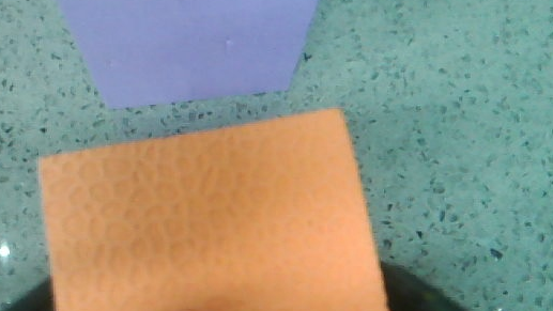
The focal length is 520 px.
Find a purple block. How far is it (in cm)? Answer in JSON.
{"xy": [171, 25], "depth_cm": 12.5}
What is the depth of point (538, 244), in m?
0.16
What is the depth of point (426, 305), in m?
0.09
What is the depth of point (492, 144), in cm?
16.6
